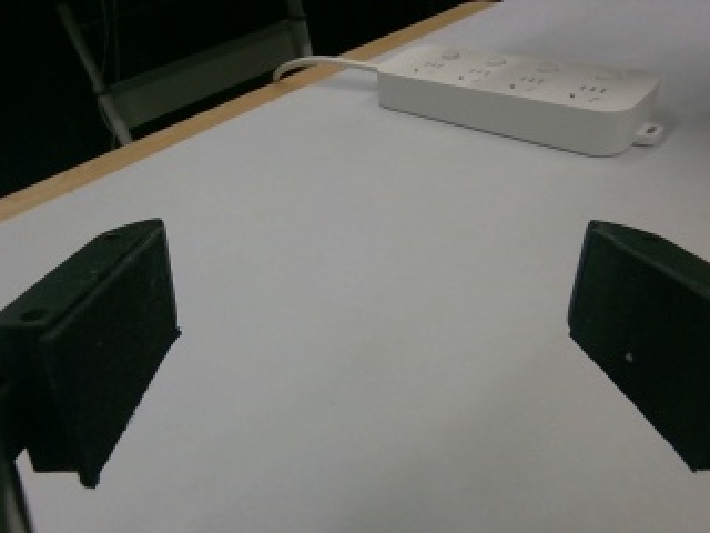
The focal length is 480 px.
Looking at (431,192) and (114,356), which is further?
(431,192)

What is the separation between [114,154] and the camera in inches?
16.68

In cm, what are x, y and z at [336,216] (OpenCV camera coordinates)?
(-1.2, -3.1, 30.3)

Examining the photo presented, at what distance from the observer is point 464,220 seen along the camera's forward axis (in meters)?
0.281

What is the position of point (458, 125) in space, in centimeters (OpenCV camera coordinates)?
(7.9, -10.9, 37.3)

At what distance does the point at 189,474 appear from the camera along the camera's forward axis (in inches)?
7.17

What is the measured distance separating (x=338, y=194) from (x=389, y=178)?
3.7 centimetres

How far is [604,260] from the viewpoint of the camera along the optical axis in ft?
0.305

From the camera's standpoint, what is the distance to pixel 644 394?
8.6 centimetres

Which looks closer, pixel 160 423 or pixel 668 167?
pixel 160 423

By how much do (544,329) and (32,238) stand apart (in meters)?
0.337

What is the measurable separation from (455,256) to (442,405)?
0.093 m

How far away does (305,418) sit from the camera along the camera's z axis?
0.638 ft

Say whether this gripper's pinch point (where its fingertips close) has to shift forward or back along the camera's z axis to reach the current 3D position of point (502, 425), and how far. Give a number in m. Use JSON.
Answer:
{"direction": "forward", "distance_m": 0.068}

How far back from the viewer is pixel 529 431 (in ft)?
0.583

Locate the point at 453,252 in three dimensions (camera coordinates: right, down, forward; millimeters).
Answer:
(53, -8, 261)

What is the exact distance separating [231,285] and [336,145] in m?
0.163

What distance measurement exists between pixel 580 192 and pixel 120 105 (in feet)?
4.110

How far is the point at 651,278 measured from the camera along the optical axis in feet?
0.270

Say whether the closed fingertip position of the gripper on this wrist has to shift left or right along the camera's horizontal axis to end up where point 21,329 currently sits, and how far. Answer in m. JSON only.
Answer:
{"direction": "left", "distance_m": 0.050}

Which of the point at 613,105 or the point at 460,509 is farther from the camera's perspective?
the point at 613,105

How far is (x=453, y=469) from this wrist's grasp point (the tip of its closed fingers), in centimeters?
9.2

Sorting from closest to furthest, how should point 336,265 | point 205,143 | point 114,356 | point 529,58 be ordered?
point 114,356
point 336,265
point 529,58
point 205,143

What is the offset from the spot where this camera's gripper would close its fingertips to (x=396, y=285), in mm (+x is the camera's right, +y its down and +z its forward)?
(14, 3, 135)

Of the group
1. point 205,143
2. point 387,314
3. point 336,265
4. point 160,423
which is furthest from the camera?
point 205,143

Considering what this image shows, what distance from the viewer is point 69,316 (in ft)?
0.216

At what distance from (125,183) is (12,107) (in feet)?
3.819
